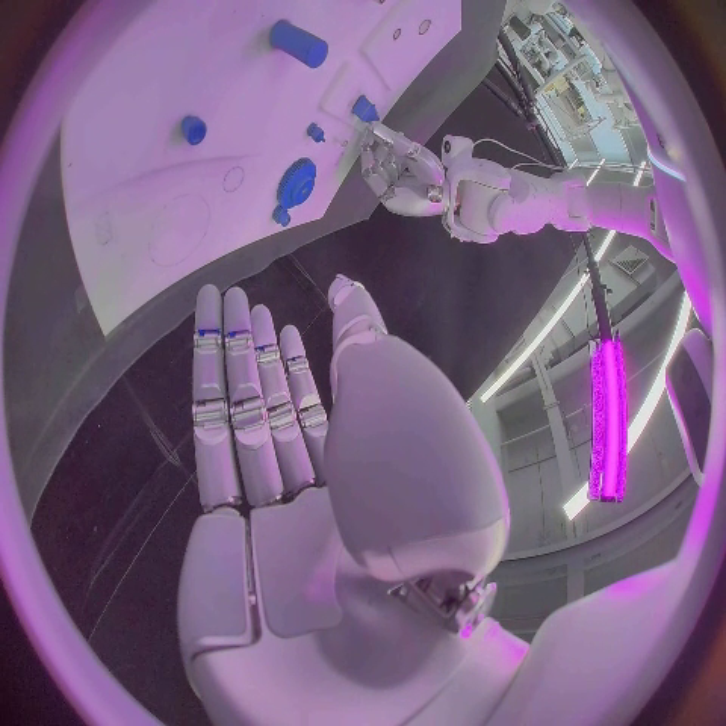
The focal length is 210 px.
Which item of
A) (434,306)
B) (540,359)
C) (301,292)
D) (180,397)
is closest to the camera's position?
(180,397)

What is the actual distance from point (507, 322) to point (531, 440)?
1934mm

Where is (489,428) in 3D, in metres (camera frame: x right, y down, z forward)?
(1.589, 0.643, 2.104)

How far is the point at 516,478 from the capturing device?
203.6 centimetres

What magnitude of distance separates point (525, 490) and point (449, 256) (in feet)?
8.66

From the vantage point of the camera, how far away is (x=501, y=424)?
229.6cm

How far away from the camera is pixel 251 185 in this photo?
17.0 centimetres

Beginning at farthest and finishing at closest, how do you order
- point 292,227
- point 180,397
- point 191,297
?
point 180,397, point 292,227, point 191,297

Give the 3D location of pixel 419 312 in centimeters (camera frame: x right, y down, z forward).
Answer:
(33.7, -21.4, 105.5)

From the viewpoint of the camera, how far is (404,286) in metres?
1.01

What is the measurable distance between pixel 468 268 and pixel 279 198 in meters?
1.03

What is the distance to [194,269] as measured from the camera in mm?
179

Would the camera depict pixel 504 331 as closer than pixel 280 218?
No

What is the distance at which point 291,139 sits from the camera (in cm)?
16.2

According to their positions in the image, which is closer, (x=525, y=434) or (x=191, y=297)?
(x=191, y=297)

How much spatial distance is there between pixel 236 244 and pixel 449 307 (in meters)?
1.06

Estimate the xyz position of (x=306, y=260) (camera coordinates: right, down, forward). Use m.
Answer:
(-0.226, -0.362, 0.855)

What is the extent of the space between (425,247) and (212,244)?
3.157 feet

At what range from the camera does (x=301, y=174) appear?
8.17 inches

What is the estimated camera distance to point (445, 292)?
1.00 metres

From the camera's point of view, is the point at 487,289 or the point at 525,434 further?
the point at 525,434

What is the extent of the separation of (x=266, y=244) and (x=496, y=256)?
3.728ft

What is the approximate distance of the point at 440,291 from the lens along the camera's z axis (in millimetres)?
1003
